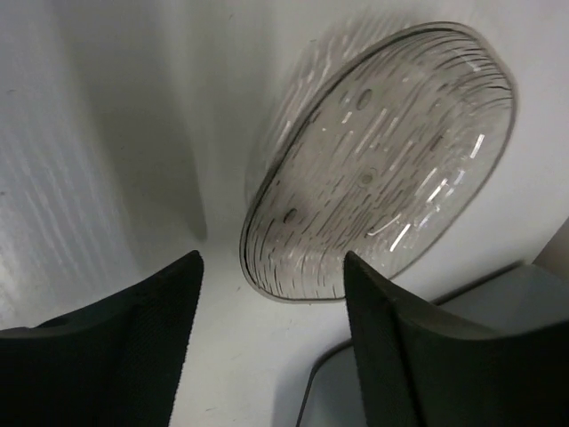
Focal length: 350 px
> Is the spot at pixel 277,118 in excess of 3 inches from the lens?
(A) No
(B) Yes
(B)
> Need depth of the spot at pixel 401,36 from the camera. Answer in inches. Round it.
5 inches.
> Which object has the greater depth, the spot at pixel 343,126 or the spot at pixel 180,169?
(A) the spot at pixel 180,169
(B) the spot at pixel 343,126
(B)
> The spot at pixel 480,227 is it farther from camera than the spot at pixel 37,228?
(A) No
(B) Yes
(B)
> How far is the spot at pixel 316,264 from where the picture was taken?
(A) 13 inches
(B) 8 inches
(B)
